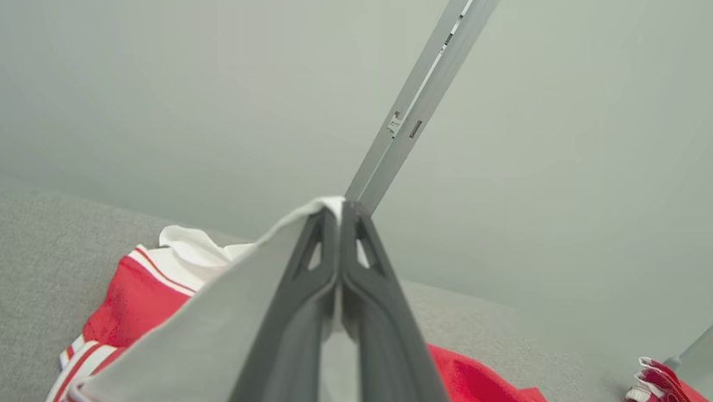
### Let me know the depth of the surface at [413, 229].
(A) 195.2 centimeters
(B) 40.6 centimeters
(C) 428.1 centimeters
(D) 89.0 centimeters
(D) 89.0 centimeters

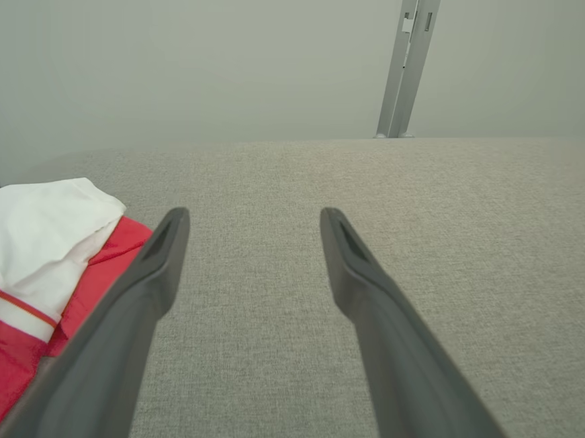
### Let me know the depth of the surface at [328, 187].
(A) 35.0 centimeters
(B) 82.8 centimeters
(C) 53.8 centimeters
(A) 35.0 centimeters

